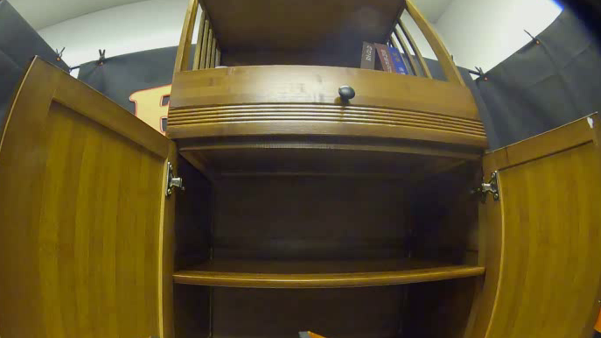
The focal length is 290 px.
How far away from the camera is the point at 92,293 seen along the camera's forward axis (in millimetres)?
183

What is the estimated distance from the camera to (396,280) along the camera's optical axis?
15.34 inches

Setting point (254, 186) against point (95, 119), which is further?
point (254, 186)

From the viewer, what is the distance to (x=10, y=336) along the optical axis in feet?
0.242

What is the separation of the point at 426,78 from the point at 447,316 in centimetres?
55.4

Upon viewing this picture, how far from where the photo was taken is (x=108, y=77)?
986 millimetres

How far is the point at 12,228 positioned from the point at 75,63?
143.5 cm

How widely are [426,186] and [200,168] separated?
0.561 metres

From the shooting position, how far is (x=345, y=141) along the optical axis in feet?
1.417

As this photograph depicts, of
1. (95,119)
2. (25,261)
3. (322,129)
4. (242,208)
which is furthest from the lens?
(242,208)

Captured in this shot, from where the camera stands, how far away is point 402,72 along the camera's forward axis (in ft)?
2.386

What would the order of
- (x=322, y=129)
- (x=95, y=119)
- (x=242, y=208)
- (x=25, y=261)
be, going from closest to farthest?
(x=25, y=261) < (x=95, y=119) < (x=322, y=129) < (x=242, y=208)

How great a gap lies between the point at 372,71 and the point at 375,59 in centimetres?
30.5

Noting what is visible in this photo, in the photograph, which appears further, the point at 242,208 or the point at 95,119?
the point at 242,208

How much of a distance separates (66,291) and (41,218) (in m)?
0.077

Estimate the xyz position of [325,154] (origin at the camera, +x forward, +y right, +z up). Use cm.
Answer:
(48.1, 4.4, 2.9)

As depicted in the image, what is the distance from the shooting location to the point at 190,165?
50.8 centimetres

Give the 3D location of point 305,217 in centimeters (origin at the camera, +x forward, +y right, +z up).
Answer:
(73.8, 1.6, -14.5)

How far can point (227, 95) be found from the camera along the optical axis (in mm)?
437

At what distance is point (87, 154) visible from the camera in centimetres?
20.3

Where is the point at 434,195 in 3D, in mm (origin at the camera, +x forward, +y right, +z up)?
(648, 341, -59)

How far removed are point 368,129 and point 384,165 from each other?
16.9cm

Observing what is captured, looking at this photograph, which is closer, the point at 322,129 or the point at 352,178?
the point at 322,129
